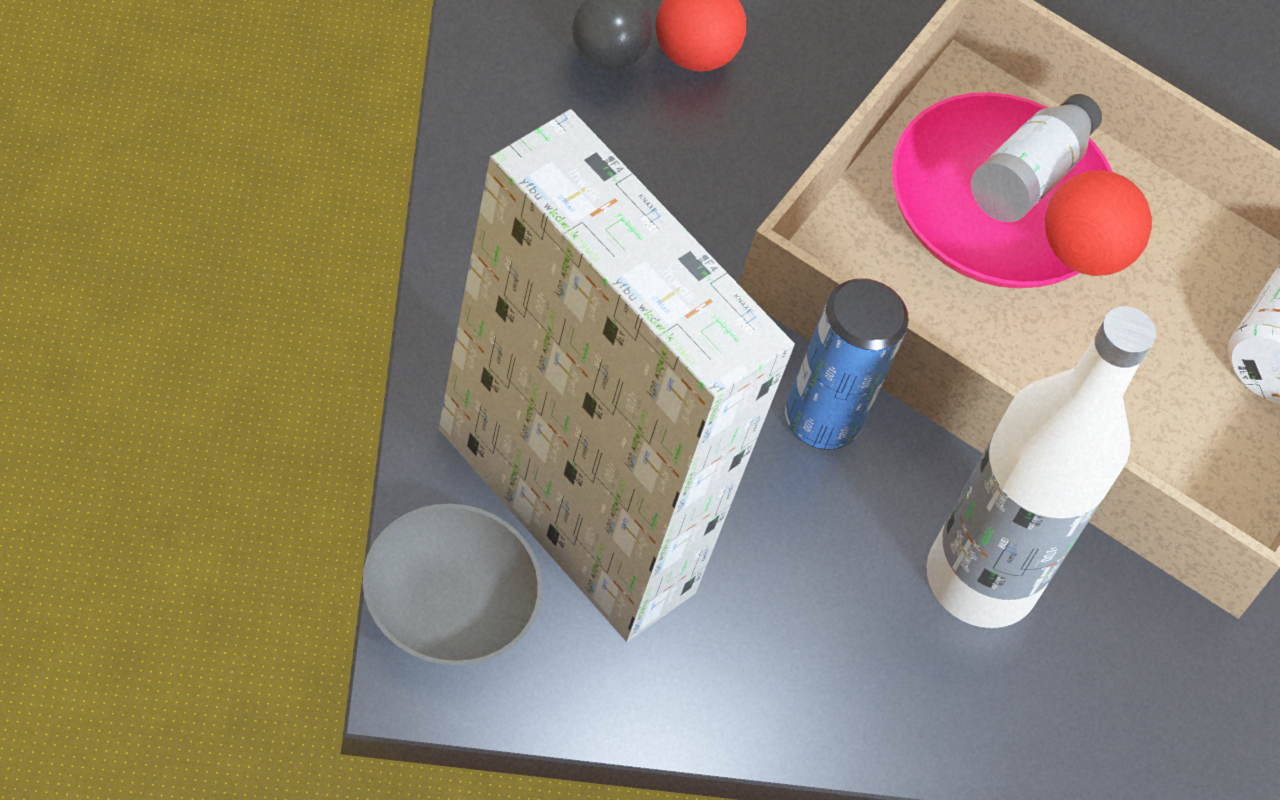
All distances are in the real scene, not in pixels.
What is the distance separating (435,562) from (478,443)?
0.264ft

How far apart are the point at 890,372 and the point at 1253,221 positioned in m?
0.326

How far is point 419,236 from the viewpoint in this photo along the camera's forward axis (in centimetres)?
177.5

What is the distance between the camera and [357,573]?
268.0 cm

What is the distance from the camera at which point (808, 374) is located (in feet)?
5.532

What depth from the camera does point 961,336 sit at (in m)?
1.801

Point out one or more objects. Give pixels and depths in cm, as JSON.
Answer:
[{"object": "bottle", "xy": [1039, 480], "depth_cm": 153.6}, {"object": "bowl", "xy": [452, 584], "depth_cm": 164.0}]

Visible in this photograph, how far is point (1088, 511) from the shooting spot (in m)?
1.570

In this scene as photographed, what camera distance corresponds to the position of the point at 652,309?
1.410 m

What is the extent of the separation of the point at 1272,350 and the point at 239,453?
1281 mm

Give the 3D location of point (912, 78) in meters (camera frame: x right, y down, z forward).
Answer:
(0.195, -0.230, 1.878)

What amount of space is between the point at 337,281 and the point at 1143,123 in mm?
1195

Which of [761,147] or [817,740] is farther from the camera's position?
[761,147]

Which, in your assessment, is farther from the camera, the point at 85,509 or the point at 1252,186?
the point at 85,509

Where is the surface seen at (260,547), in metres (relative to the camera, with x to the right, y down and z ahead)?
(-0.387, 0.151, 2.678)

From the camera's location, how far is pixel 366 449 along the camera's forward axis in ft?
9.042

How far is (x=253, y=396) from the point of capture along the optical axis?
2.767m
